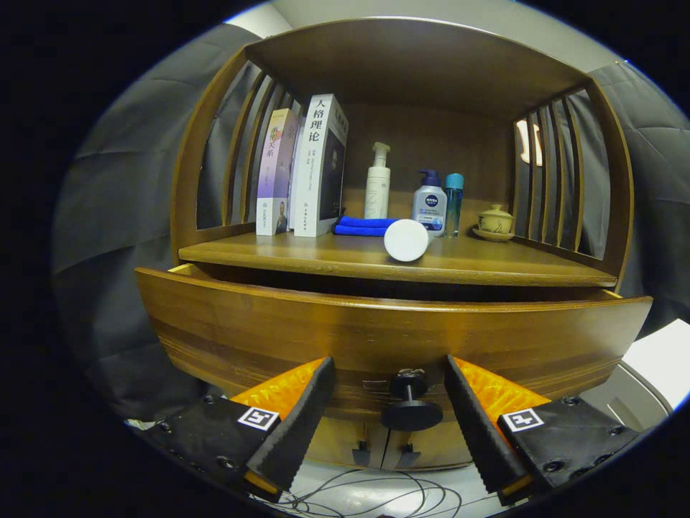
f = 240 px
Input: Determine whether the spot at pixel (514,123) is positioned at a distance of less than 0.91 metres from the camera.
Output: yes
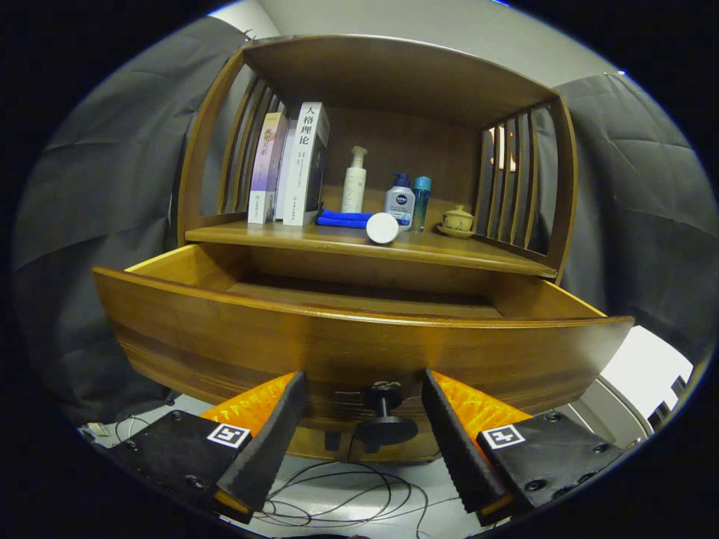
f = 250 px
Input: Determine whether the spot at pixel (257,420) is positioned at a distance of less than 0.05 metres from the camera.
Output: no
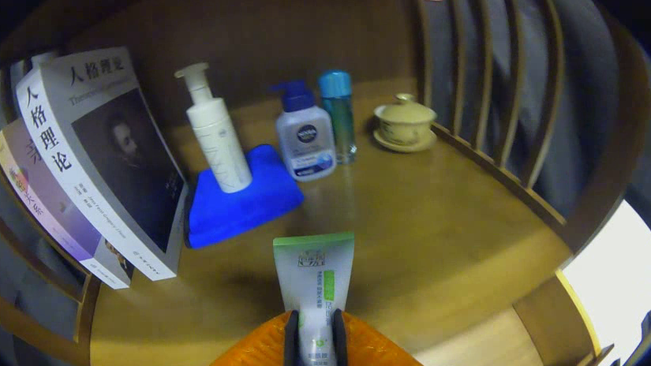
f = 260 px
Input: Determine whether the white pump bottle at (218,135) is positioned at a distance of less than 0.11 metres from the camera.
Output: no
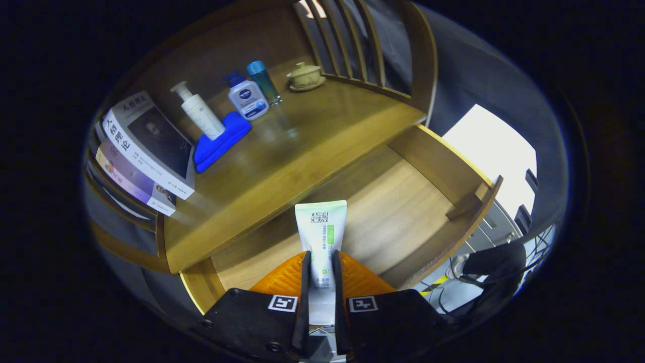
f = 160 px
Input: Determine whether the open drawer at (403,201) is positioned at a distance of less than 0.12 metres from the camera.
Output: no
